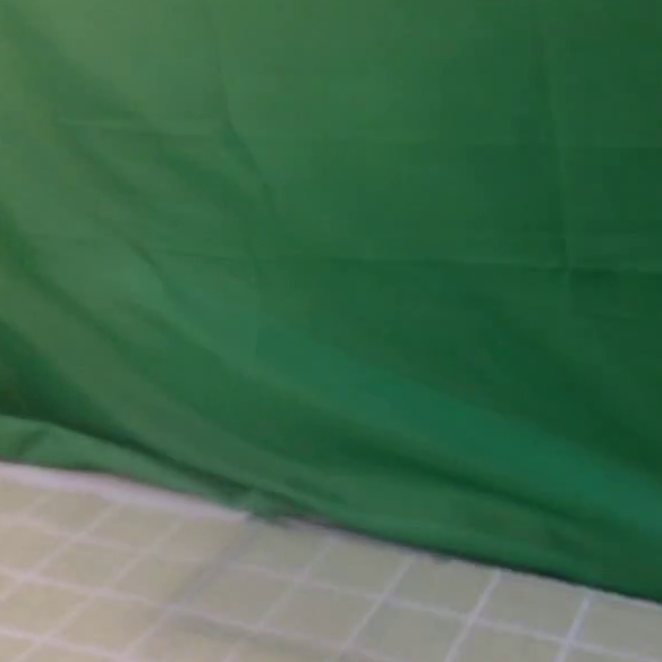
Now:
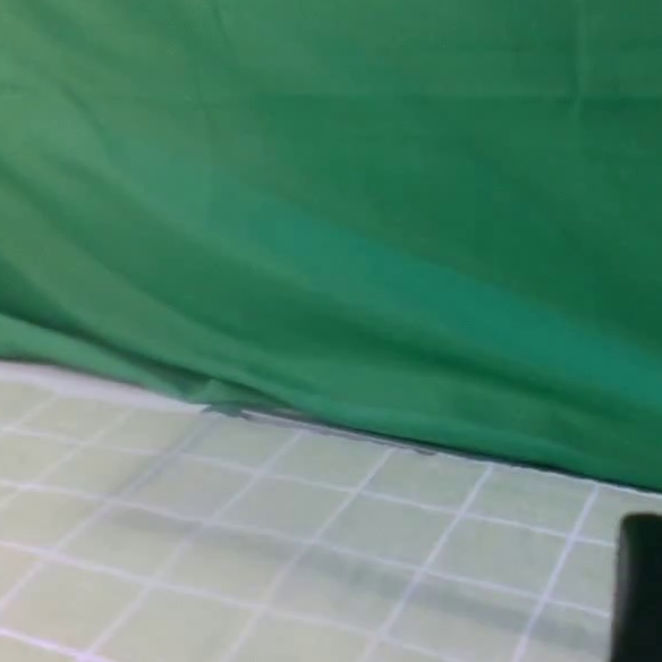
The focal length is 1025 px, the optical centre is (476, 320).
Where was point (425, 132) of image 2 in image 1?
[441, 291]
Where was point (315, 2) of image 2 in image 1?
[349, 184]
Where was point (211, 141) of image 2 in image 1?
[258, 291]
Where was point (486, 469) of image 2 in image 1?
[494, 577]
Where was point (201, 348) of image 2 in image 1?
[245, 465]
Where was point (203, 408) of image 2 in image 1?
[246, 516]
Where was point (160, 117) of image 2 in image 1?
[214, 270]
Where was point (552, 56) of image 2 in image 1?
[547, 236]
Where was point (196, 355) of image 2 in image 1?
[241, 471]
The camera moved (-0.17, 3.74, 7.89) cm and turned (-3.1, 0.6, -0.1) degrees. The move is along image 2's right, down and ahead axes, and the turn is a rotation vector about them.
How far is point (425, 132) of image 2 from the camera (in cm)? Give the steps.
Same point in image 1: (441, 291)
Lens distortion: small
Without the rotation = (441, 291) rotated by (3.1, -0.6, 0.1) degrees = (430, 235)
Shift in y = 235 - 132 = 103 px
Pixels from centre = 235 - 320 = -85 px
Depth = (focal length · move down - pixels from centre · move ahead) / shift = (1025 · 3.74 - (-85) · 7.89) / 103 = (3833.5 - (-670.65)) / 103 = 4504.15 / 103 = 43.7 cm
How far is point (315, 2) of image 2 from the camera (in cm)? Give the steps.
Same point in image 1: (349, 184)
Lens distortion: small
Without the rotation = (349, 184) rotated by (3.1, -0.6, 0.1) degrees = (337, 127)
Shift in y = 127 - 2 = 125 px
Pixels from centre = 127 - 320 = -193 px
Depth = (focal length · move down - pixels from centre · move ahead) / shift = (1025 · 3.74 - (-193) · 7.89) / 125 = (3833.5 - (-1522.77)) / 125 = 5356.27 / 125 = 42.9 cm
